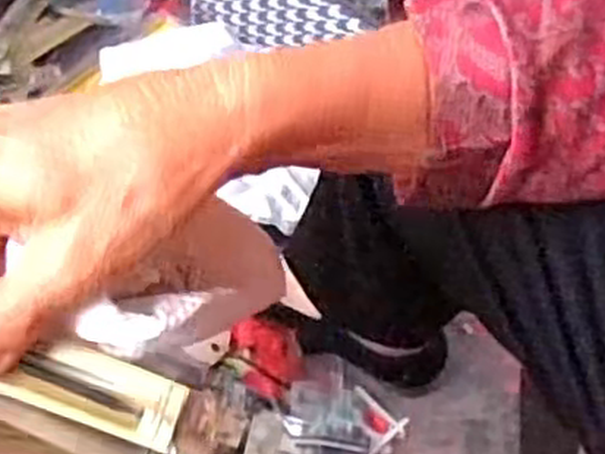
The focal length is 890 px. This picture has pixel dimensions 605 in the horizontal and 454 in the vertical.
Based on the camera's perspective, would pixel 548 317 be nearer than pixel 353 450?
Yes

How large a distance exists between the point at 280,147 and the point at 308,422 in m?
0.499

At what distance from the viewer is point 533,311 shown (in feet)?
1.366

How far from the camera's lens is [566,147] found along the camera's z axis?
1.023 feet

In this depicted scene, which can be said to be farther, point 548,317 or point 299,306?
point 299,306

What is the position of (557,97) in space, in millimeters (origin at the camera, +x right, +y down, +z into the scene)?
(82, -42, 300)

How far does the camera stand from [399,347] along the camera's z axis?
2.290 feet

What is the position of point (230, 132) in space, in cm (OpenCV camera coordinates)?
(-2.1, -2.7, 25.6)

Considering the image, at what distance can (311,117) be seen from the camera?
26.7cm

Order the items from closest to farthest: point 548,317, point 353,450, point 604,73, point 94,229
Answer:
point 94,229, point 604,73, point 548,317, point 353,450

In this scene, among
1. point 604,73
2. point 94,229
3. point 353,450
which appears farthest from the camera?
point 353,450

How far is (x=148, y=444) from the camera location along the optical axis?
0.929 feet

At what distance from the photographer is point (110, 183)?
0.245 metres

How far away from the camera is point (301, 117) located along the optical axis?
265 millimetres

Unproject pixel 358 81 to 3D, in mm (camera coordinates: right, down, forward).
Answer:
(16, -44, 273)

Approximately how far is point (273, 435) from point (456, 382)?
16.6cm

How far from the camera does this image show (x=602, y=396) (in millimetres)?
409

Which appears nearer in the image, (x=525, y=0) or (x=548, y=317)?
(x=525, y=0)

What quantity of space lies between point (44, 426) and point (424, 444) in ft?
1.713

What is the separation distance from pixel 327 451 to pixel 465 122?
48.0 cm

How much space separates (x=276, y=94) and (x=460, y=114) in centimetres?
6.5

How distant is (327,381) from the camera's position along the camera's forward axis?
0.754m
